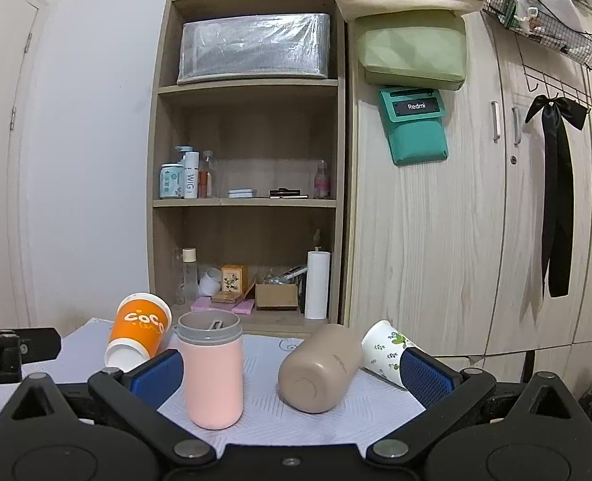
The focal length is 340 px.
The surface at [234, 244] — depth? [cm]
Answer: Roughly 109.8 cm.
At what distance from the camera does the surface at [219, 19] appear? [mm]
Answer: 734 mm.
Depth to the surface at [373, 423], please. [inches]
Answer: The camera is 12.4 in from the surface at [373, 423].
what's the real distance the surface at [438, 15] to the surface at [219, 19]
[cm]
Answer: They're about 54.0 cm apart.
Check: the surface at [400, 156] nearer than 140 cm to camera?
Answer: Yes
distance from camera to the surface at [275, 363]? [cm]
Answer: Around 45.2 cm.
